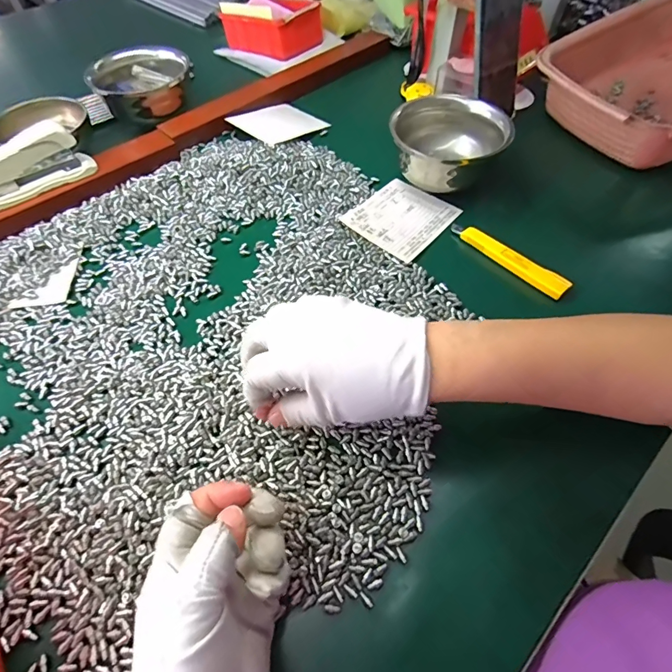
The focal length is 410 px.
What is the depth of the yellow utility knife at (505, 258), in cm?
40.7
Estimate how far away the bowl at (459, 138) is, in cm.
46.1
